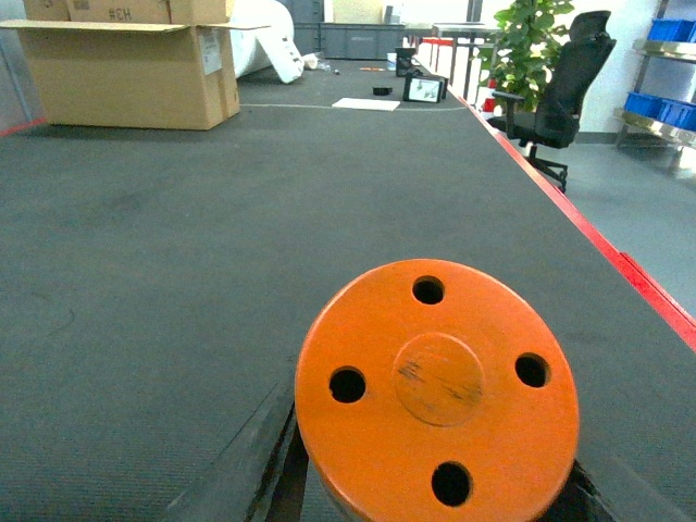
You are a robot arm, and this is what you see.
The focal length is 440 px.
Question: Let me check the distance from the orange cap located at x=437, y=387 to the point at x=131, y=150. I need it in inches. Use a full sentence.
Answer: A straight line from the orange cap located at x=437, y=387 to the point at x=131, y=150 would be 43.4 inches long.

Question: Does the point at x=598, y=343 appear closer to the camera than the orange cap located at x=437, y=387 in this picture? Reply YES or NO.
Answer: NO

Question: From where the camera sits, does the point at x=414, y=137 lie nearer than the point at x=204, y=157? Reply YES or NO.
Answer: NO

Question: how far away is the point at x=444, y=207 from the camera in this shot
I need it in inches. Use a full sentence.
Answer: Judging by eye, the point at x=444, y=207 is 29.6 inches from the camera.

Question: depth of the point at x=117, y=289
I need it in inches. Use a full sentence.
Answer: The point at x=117, y=289 sits 19.9 inches from the camera.

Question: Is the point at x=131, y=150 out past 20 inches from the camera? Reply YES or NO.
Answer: YES

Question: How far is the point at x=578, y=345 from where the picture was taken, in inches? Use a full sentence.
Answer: Looking through the camera, the point at x=578, y=345 is about 17.4 inches away.

